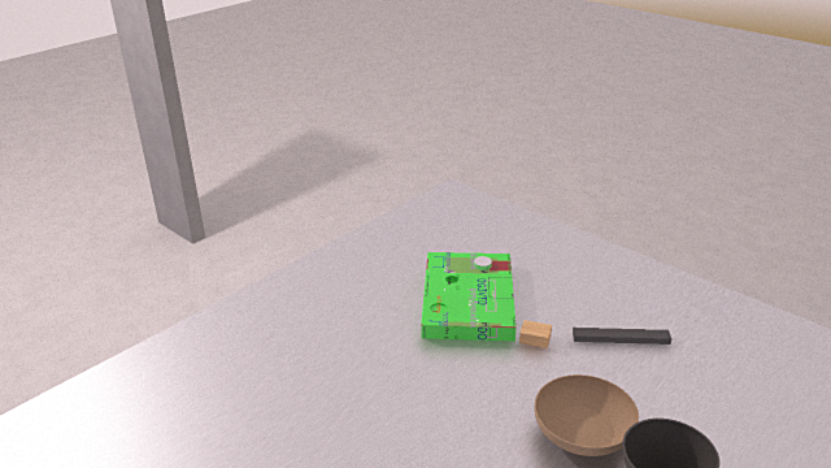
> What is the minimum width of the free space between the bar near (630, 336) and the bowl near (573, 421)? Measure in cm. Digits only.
10.9
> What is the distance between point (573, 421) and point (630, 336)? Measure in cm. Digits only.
18.6
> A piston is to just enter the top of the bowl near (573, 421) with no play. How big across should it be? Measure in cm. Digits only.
11.6
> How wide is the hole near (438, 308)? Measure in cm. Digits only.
2.5
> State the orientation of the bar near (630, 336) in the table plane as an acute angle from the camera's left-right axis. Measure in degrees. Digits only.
4
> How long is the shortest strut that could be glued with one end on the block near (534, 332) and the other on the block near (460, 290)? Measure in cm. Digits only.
0.6
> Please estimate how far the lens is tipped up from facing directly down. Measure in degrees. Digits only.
59
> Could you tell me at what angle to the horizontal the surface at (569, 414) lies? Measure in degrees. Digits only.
2
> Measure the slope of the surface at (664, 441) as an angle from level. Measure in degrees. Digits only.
75
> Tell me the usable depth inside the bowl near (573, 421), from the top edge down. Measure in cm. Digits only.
3.0
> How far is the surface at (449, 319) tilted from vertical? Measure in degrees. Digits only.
88
